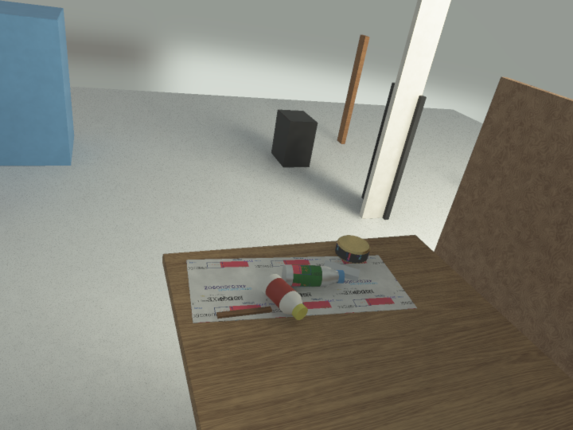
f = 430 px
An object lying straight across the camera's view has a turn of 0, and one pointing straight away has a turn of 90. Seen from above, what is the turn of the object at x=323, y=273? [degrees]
approx. 10 deg

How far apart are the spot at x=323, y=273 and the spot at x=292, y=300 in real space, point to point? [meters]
approx. 0.124 m

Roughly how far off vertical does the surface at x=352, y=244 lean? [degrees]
approx. 90 deg

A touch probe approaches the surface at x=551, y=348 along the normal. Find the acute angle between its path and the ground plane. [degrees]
approx. 0 deg

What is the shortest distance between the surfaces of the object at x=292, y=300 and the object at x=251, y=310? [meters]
approx. 0.009 m

